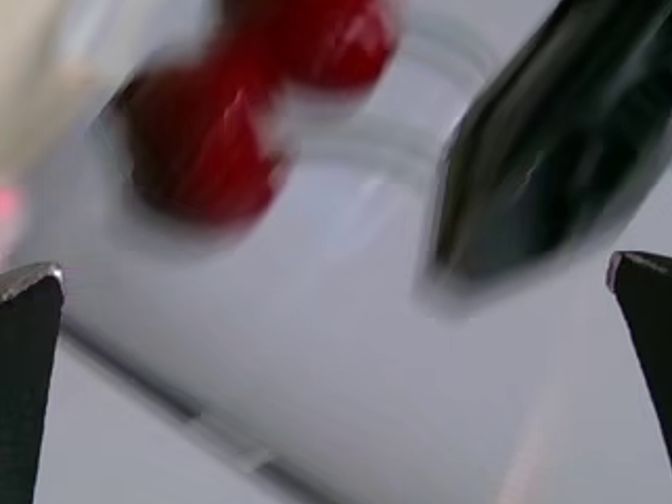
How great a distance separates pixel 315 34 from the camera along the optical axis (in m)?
0.119

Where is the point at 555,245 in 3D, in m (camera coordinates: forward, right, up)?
(0.138, 0.036, 0.001)

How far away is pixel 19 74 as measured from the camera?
0.515 meters

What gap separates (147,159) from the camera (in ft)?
0.374

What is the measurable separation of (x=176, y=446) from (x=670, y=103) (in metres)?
0.626

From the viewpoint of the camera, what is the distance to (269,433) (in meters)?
0.740

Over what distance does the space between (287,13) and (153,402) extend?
636 mm

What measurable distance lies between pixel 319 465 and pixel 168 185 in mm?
656

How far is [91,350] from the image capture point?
0.704 metres

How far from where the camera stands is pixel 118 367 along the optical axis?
28.14 inches

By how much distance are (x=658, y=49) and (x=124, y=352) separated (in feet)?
2.180

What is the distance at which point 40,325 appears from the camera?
0.306 ft

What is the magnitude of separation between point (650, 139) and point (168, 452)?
0.621 m

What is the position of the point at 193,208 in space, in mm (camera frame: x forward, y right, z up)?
(117, -21, 6)

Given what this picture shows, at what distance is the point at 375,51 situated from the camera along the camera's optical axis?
125mm

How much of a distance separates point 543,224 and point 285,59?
0.049 m

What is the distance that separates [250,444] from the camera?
732 mm

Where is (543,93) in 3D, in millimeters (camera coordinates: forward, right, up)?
(132, 33, 25)
